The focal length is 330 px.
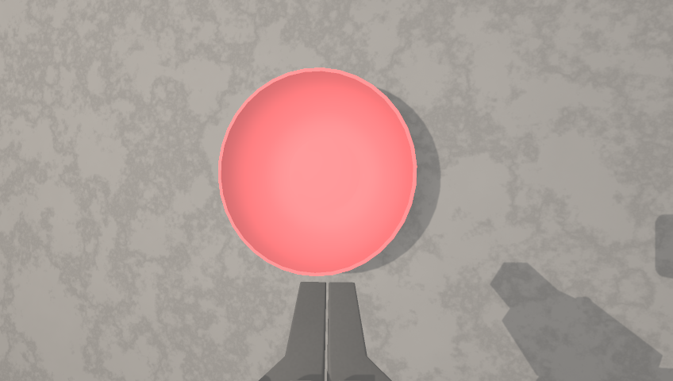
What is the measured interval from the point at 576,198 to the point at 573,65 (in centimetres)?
11.4

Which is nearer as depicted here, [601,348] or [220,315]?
[601,348]

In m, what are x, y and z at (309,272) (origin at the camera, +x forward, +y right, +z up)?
(0.289, -0.024, -0.073)

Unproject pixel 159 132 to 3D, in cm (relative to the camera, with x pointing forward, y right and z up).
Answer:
(37.9, -20.6, 6.7)

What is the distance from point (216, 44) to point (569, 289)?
0.423m

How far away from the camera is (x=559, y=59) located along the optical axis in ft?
0.920

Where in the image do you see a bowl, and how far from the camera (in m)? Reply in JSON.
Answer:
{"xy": [317, 171], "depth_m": 0.330}

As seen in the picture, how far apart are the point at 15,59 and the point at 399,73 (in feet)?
1.655

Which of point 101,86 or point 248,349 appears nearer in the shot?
point 248,349

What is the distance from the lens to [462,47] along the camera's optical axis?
0.299 meters

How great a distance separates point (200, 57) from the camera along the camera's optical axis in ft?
1.196

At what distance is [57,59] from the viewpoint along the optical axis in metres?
0.414

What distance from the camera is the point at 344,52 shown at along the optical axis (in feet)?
1.068

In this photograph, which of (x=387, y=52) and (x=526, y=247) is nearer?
(x=526, y=247)

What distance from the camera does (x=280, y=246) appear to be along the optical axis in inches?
12.44

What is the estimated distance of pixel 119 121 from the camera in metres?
0.393

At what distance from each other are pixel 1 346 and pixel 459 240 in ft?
2.021

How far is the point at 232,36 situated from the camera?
35.4 centimetres
